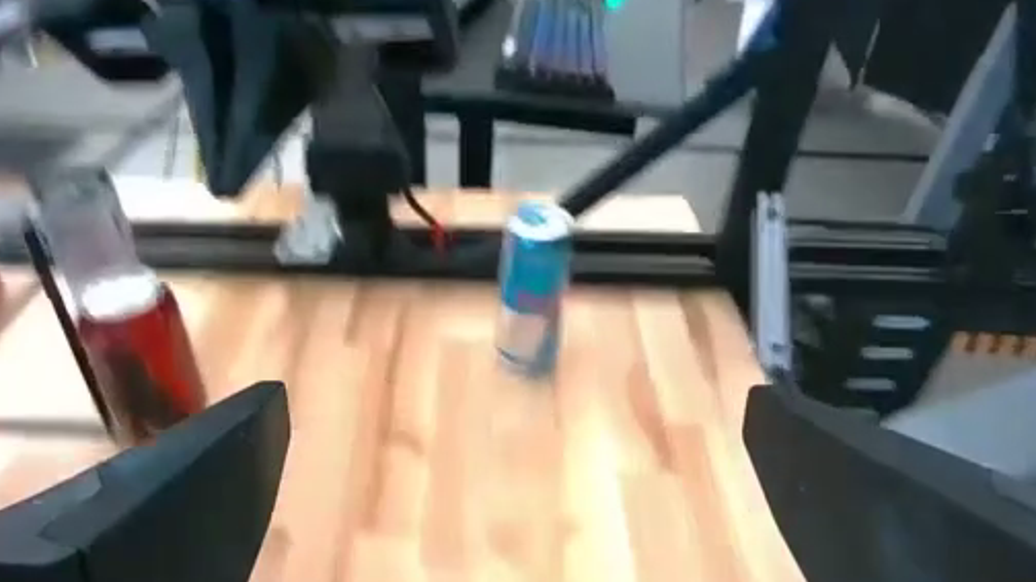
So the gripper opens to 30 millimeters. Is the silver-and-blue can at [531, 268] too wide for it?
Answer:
Yes
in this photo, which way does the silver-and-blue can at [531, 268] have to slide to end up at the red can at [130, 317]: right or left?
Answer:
left
